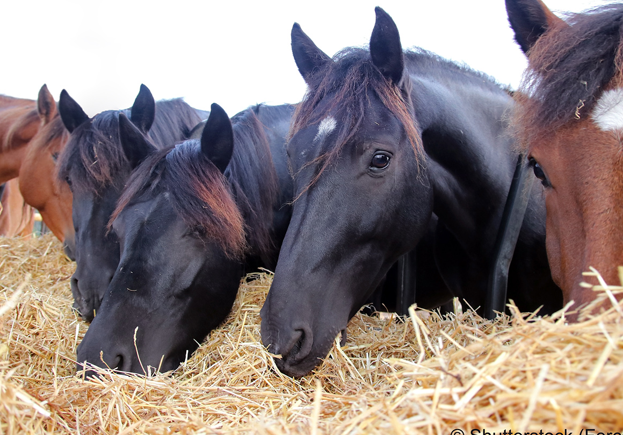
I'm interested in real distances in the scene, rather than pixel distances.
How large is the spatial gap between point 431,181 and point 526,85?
659 millimetres

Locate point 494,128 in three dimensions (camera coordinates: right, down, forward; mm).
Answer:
(1122, -548, 2474)

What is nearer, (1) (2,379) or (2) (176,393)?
(1) (2,379)

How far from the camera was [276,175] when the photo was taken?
269 cm

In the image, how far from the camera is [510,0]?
176 centimetres

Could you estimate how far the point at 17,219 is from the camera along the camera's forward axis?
6687 mm

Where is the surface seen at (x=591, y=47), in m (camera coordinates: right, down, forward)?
(0.99, -0.61, 1.42)

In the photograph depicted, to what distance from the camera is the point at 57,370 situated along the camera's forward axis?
6.80 ft

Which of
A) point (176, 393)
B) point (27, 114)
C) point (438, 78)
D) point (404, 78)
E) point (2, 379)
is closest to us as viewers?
point (2, 379)

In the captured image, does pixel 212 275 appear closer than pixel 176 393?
No

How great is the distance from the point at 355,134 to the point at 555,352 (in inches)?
47.2

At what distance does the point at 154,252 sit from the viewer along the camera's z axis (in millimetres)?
2035

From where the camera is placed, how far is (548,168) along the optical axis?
1.52 m

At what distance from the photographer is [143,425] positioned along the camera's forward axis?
143 cm

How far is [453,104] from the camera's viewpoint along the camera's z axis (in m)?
2.29

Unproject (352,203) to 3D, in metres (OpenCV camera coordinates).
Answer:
(0.18, -0.06, 1.81)

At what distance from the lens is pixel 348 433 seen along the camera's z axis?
37.9 inches

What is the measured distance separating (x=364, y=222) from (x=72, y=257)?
9.67ft

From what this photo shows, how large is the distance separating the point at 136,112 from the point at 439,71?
2.35 m

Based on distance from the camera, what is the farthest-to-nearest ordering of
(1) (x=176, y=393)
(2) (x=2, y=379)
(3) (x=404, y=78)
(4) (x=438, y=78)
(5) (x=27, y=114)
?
1. (5) (x=27, y=114)
2. (4) (x=438, y=78)
3. (3) (x=404, y=78)
4. (1) (x=176, y=393)
5. (2) (x=2, y=379)

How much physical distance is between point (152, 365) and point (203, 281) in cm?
45

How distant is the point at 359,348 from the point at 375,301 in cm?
126

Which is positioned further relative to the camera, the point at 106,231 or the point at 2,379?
the point at 106,231
